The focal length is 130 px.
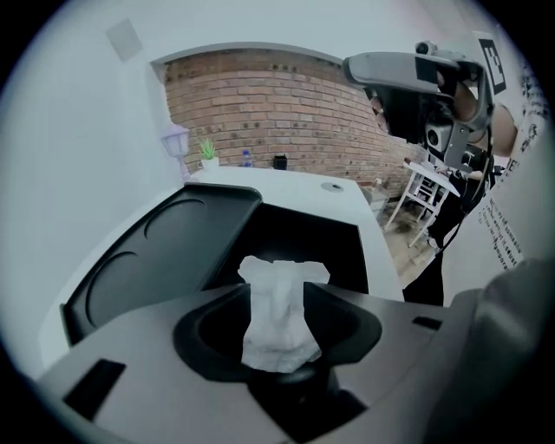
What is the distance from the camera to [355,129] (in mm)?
1141

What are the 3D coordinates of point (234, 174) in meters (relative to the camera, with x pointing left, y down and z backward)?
(0.172, -0.176, -0.479)

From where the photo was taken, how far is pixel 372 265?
17.8cm

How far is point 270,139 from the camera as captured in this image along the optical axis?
3.428 ft

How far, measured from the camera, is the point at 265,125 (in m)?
0.957

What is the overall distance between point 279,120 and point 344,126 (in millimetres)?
698

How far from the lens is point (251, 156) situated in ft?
3.621

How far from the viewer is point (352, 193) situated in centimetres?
36.9

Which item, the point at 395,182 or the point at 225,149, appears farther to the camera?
the point at 395,182

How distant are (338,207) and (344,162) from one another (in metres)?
1.414

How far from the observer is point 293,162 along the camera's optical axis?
1247mm

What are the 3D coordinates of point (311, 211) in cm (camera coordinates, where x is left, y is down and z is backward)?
(-7.5, -2.0, -29.2)

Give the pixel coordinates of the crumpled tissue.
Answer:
[278, 316]

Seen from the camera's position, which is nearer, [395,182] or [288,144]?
[288,144]

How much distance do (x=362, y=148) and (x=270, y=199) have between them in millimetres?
1635

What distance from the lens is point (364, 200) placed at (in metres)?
0.337

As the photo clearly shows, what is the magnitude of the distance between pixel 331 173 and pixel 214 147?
126.5cm

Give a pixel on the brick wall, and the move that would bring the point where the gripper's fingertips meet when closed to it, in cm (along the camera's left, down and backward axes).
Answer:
(278, 103), offset (0.8, -100.5, -75.1)

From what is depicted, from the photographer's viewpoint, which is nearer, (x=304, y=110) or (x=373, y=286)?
(x=373, y=286)
